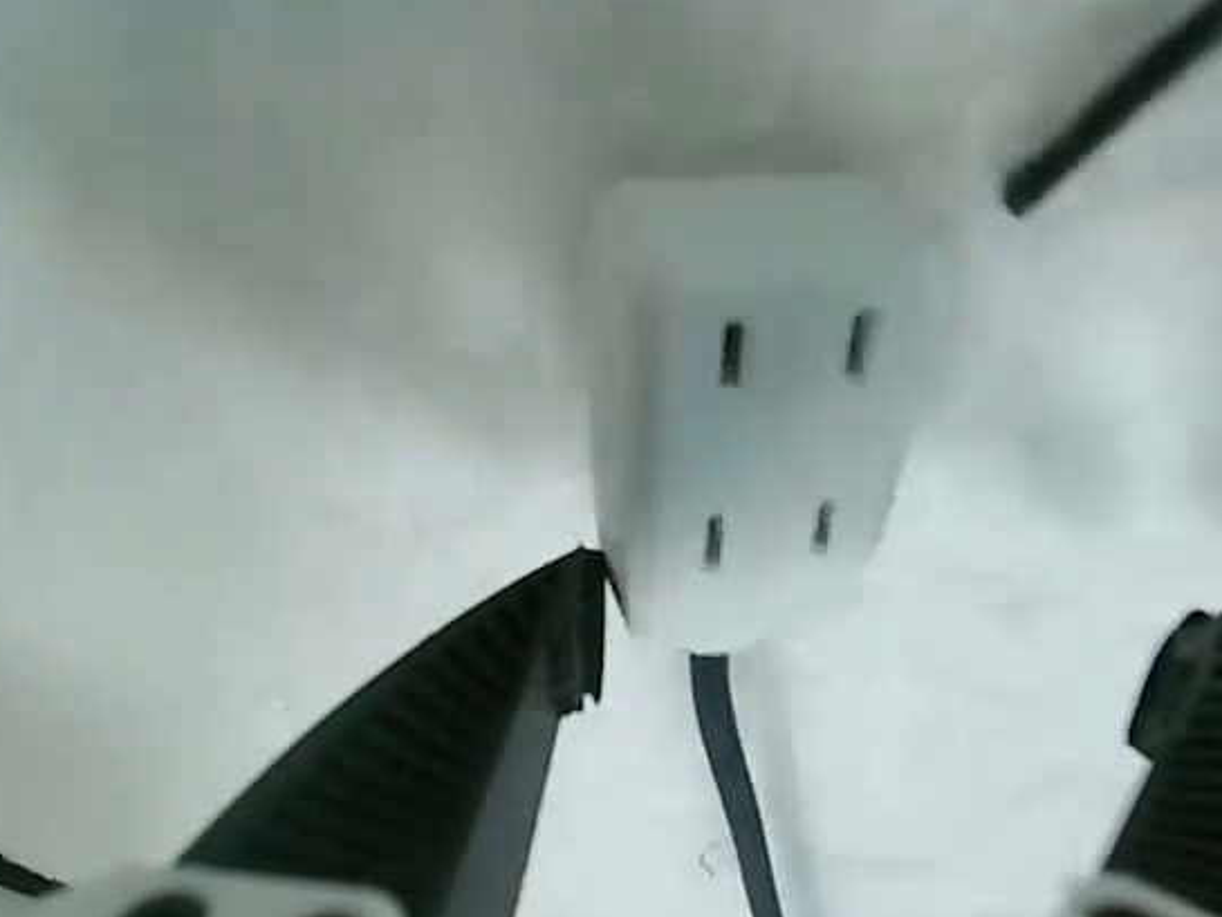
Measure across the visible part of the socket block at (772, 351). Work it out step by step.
Real size ≈ 5.4 cm
Edge pixels: (760, 638), (780, 179)
Size in the image = √((780 - 760)² + (638 - 179)²) = 459 px
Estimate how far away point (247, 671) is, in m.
0.165
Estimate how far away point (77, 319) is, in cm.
12.9
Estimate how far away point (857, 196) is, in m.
0.103
